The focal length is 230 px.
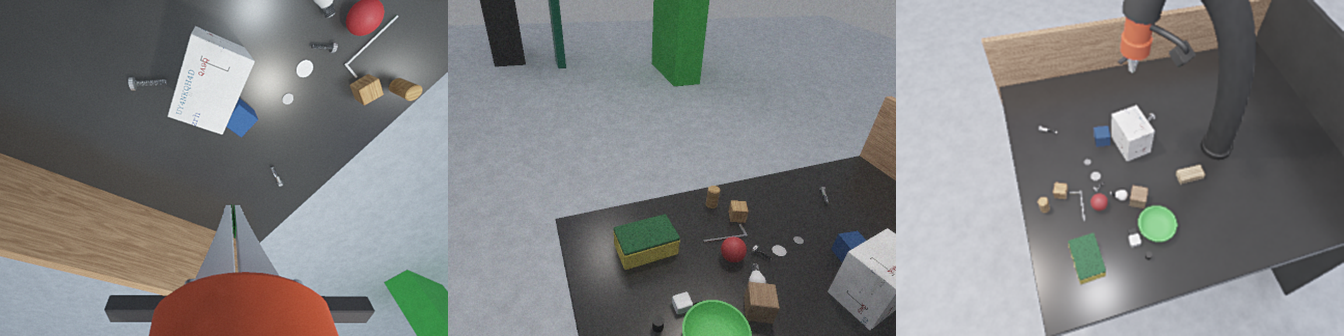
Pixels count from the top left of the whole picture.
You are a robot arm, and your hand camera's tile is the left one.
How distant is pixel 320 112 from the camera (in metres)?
0.404

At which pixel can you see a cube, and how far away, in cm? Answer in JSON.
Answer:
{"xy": [242, 118], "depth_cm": 35.9}

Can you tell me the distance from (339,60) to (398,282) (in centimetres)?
253.7

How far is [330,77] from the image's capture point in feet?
1.210

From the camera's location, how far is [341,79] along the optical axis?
37.2cm

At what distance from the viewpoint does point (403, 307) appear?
2030mm

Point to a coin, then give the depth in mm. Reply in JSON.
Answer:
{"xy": [287, 98], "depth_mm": 384}

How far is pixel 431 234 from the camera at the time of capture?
1823 mm

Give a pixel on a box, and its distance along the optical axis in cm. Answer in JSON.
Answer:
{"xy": [210, 81], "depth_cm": 26.9}

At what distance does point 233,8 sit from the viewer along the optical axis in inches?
12.04

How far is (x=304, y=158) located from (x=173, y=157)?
25.8cm

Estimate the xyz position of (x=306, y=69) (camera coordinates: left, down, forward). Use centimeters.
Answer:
(-12.8, -15.5, 35.8)

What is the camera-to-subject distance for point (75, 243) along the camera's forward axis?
0.399m

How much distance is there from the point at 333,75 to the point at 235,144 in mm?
196

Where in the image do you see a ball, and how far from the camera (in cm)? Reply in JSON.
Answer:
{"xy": [364, 16], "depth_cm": 28.6}

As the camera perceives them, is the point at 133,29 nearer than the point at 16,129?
Yes

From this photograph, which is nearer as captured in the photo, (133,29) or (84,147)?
(133,29)

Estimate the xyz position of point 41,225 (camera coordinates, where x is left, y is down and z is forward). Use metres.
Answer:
(0.310, 0.096, 0.390)

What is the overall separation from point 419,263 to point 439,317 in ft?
1.294

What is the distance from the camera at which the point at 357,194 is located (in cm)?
152.4

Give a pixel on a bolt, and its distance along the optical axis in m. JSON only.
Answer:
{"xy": [138, 83], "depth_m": 0.346}
